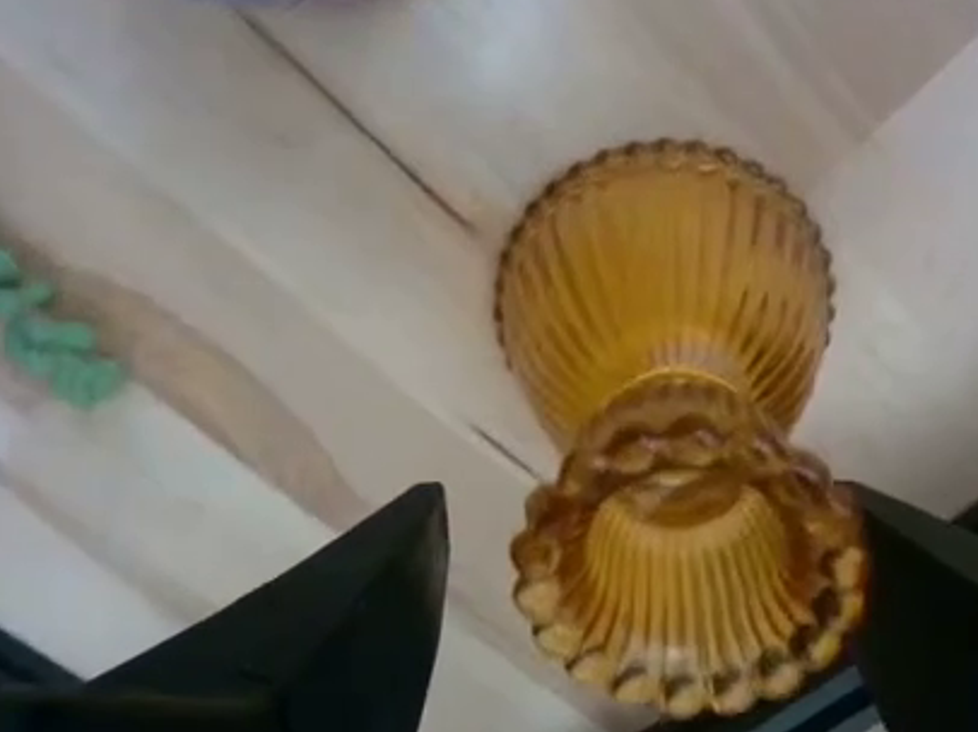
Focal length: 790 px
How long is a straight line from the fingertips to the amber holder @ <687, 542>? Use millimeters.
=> about 16 mm
